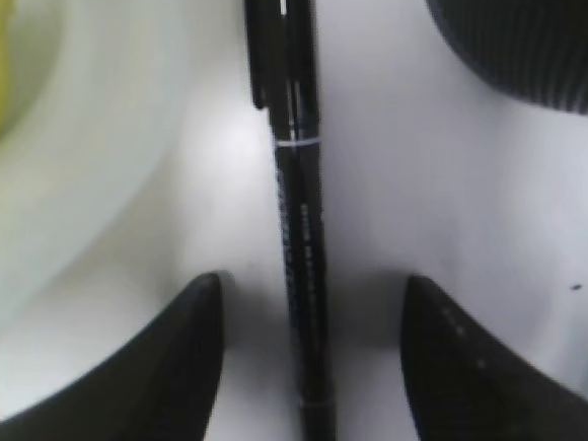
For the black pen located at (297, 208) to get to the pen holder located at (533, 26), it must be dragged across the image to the right.
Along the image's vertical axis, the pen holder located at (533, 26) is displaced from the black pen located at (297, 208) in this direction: up.
